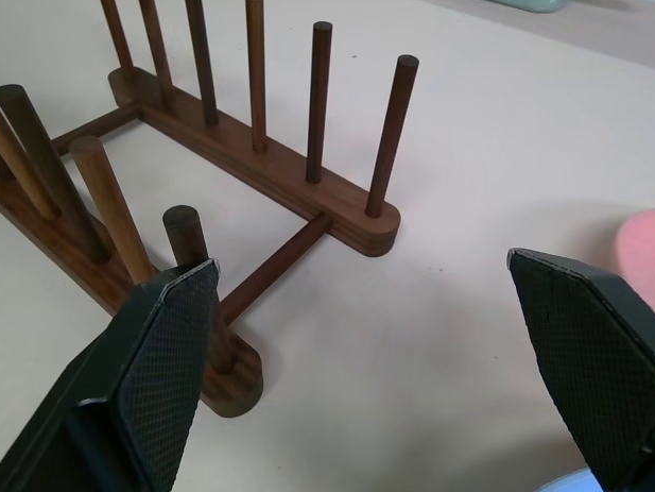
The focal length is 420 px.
In terms of distance to the camera, which is greater: the surface at column 487, row 451 or the surface at column 322, row 58?
Answer: The surface at column 322, row 58 is further.
What's the camera's distance to the surface at column 185, row 367?
Answer: I'd say 79 mm.
Quick one: depth of the surface at column 137, row 421?
Answer: Maybe 61 mm.
